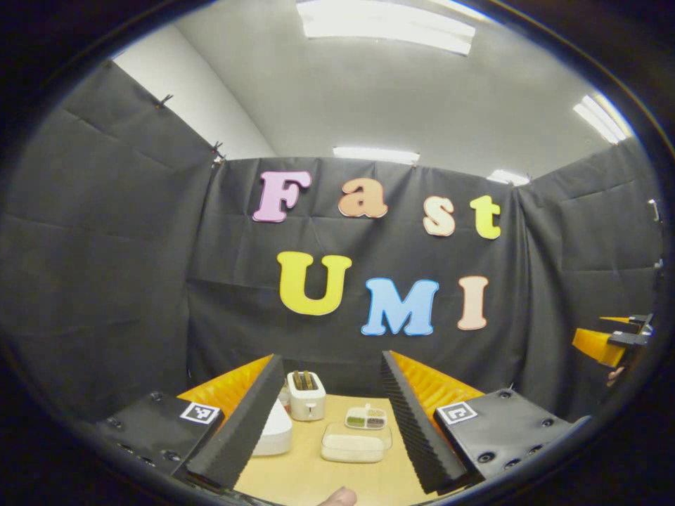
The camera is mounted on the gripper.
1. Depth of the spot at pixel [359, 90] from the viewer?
2.049 m
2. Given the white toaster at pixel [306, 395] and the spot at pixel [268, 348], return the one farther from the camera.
The spot at pixel [268, 348]
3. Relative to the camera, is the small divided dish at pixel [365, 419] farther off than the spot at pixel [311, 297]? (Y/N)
N
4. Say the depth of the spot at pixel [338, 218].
1.162 m
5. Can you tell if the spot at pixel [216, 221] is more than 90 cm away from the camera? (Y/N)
Y
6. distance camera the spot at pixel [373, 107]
2.323 m
